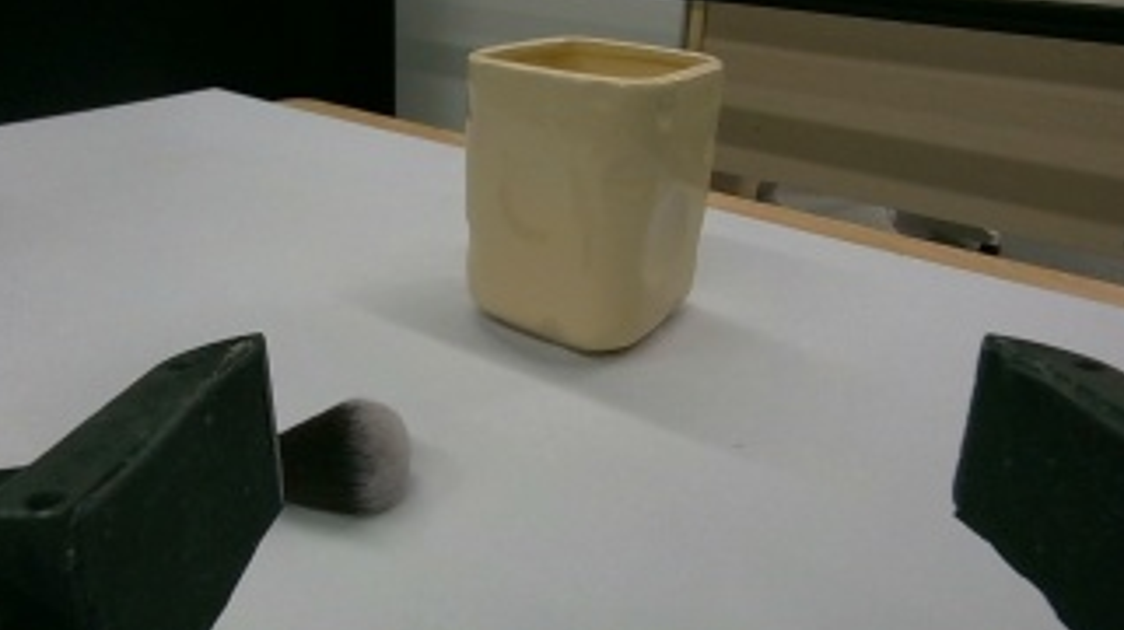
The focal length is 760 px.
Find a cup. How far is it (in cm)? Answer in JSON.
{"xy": [590, 187], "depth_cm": 27.0}
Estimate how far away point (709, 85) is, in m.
0.288
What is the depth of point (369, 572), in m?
0.204
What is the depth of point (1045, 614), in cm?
20.1
